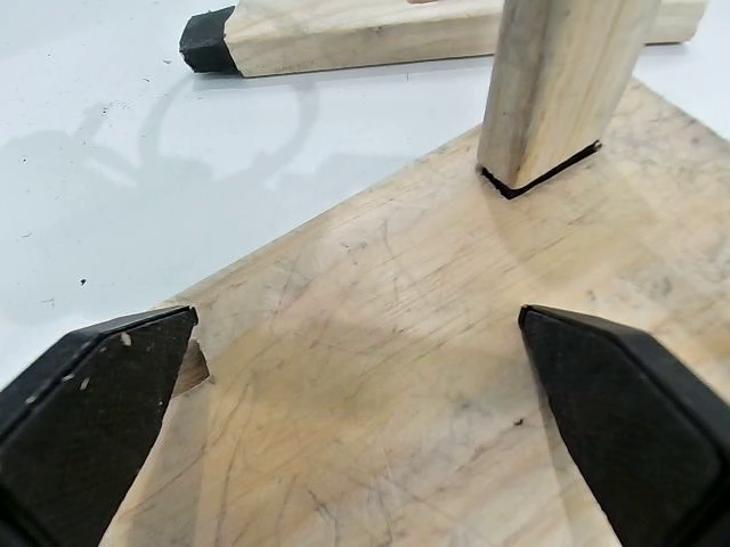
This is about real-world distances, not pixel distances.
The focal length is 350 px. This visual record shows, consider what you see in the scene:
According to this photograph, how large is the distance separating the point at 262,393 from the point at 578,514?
8.1 cm

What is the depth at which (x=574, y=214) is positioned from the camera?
10.9cm

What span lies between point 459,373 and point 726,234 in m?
0.09

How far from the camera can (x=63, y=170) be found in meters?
0.17

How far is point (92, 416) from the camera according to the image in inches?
2.46

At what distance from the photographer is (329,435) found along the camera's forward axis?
3.55 inches

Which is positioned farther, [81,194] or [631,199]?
[81,194]

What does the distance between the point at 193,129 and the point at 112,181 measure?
1.80 inches

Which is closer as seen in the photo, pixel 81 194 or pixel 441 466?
pixel 441 466

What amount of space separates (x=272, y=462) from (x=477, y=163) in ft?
0.37

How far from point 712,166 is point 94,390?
176mm

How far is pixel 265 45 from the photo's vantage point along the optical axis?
167 mm

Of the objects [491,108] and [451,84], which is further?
[451,84]

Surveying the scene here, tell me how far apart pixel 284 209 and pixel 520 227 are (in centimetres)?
9.2

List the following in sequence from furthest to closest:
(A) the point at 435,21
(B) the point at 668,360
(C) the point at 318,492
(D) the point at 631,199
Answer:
(A) the point at 435,21 → (D) the point at 631,199 → (C) the point at 318,492 → (B) the point at 668,360

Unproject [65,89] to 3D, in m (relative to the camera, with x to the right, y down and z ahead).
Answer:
(-0.174, -0.122, 0.202)

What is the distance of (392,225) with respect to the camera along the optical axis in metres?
0.12

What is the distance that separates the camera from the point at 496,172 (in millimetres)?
111

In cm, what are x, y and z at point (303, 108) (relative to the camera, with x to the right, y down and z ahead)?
(-2.8, -9.2, 17.0)

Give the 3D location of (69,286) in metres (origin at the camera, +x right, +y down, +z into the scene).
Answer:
(-0.119, -0.004, 0.141)

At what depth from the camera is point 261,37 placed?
16.5cm

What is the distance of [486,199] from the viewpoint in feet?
0.38

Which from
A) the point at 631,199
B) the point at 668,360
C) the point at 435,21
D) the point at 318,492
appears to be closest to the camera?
the point at 668,360
